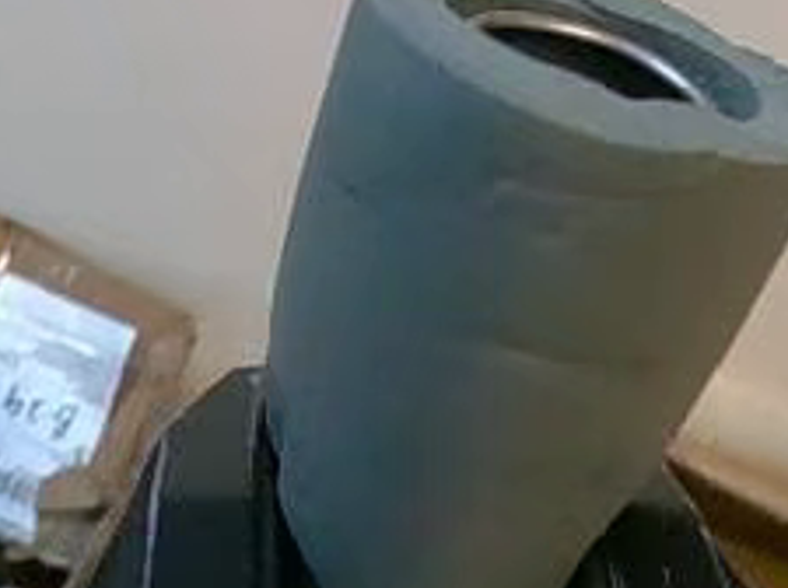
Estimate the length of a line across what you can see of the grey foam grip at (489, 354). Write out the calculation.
Real size ≈ 2.4 cm
Opposite edges: (284, 245), (664, 448)
Apparent size = √((664 − 284)² + (448 − 245)²) = 431 px
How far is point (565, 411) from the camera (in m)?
0.07
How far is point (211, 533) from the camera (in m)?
0.07
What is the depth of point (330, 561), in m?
0.08
